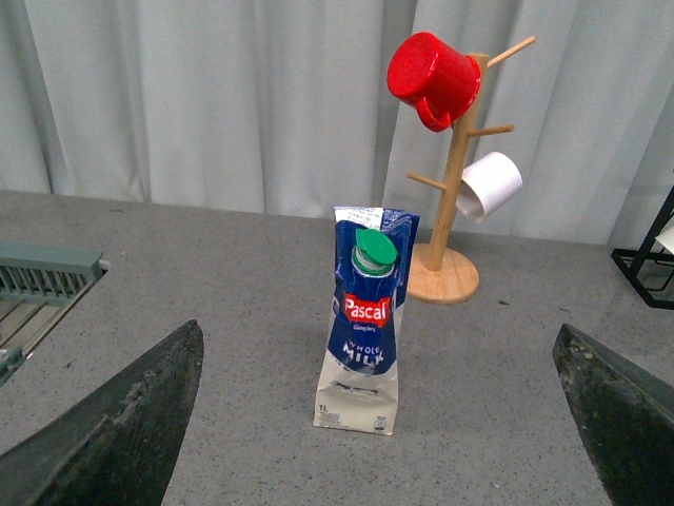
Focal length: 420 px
the milk near [363, 357], width Answer: 2.1 inches
At what distance from the camera does the grey-green rack near [41, 274] appear? Answer: 23.7 inches
